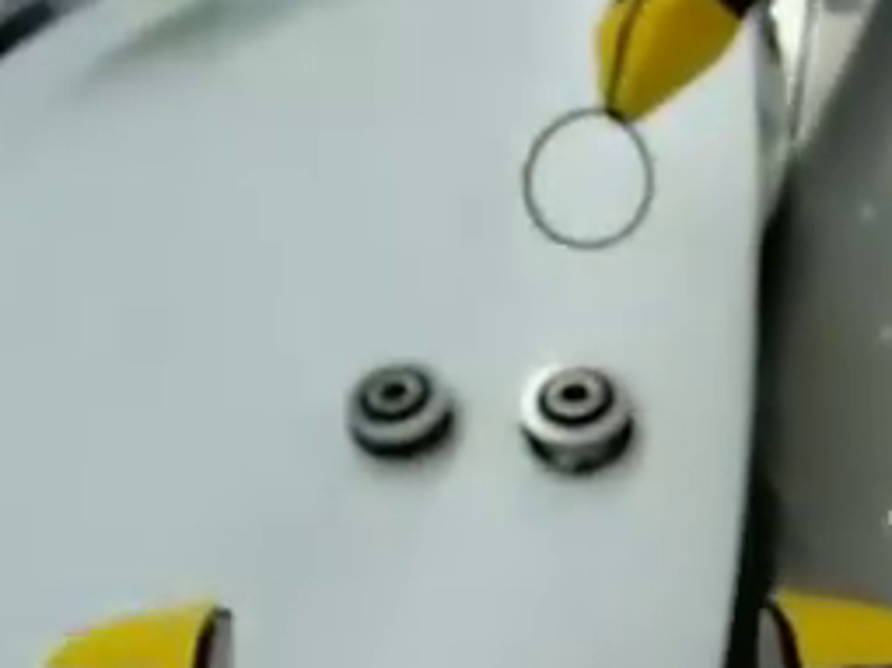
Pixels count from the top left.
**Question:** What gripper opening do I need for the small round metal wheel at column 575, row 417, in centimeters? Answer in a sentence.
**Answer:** A gripper closing on the small round metal wheel at column 575, row 417 needs an opening of about 4.1 centimeters.

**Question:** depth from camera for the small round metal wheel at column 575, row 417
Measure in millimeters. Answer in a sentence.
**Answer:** The camera sees the small round metal wheel at column 575, row 417 at a depth of 267 millimeters.

